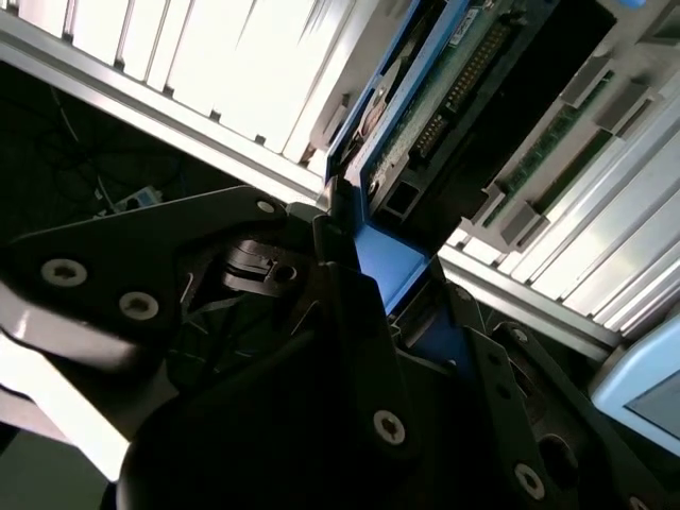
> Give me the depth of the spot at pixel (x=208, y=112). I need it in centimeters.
The depth is 33.6 cm.
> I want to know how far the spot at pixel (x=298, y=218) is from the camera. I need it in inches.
Roughly 4.8 in from the viewpoint.
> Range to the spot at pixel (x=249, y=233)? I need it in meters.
It's roughly 0.102 m from the lens.
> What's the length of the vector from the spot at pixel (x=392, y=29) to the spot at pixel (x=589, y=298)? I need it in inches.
My estimate is 12.2 in.
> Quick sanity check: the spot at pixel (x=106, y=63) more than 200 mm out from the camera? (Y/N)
Y
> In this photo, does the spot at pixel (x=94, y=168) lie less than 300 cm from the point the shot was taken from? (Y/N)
Y
